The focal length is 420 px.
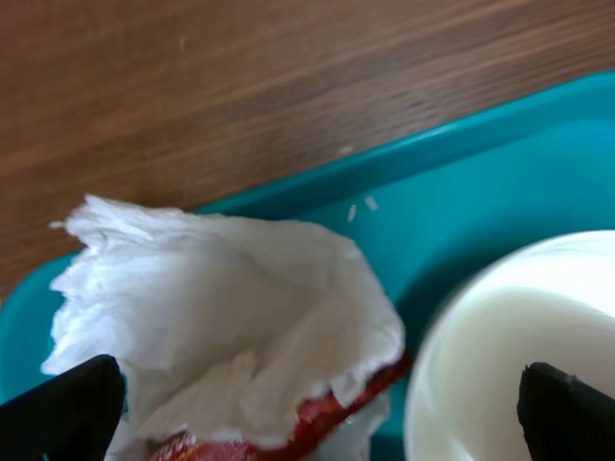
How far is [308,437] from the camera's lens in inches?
5.36

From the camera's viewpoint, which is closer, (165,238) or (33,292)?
(165,238)

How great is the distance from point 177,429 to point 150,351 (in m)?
0.030

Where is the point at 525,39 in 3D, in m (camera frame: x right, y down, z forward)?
(0.089, -0.078, 0.165)

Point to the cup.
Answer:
[578, 346]

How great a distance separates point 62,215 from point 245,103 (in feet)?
0.307

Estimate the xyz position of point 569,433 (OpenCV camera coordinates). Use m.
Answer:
(0.050, 0.038, 0.076)

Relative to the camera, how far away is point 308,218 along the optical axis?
17.2 centimetres

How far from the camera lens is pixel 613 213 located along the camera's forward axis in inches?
6.35

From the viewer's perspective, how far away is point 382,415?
0.166m

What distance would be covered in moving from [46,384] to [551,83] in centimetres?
19.3

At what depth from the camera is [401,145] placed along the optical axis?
0.159 metres

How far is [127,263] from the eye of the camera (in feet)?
0.497

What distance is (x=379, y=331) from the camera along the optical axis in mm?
126

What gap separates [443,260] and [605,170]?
0.073m

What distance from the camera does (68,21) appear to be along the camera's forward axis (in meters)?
0.181

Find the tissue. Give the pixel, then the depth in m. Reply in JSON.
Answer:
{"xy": [221, 307], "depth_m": 0.151}

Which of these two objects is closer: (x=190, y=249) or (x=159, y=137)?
(x=190, y=249)

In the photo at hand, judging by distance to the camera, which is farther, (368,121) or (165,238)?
(368,121)
